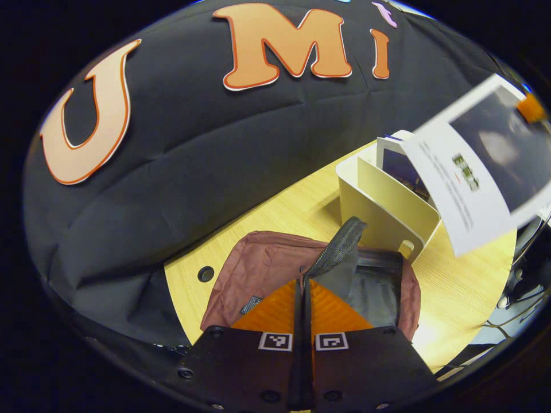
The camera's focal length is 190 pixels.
How far are the point at column 344, row 120 and the schoolbag at column 274, row 269 from each other? Answer in mm. Leave out the unit. Answer: 555
Which lies at a shorter distance from the camera: the point at column 311, row 303 or the schoolbag at column 274, row 269? Answer: point at column 311, row 303
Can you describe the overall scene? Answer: A gripper with orange fingertips and black-and-white markers reaches toward an open reddish-brown bag on a light wooden table. Beside the bag is a cream-coloured bin, and a dark and white printed item is held up at the right by something orange. Behind the table is a black cloth backdrop with large orange letters on it.
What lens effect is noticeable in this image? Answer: Wide fisheye distortion with dark, rounded edges
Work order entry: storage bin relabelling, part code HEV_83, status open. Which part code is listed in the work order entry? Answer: The part code listed is HEV_83.
Let me know the depth of the point at column 433, row 307. Answer in mm. Leave out the unit. Answer: 215
If you stretched a string from the point at column 433, row 307 straight to the point at column 341, row 144, how long would it be? Answer in mm. Leave out the unit. Answer: 644
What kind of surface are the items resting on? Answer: A light wooden tabletop
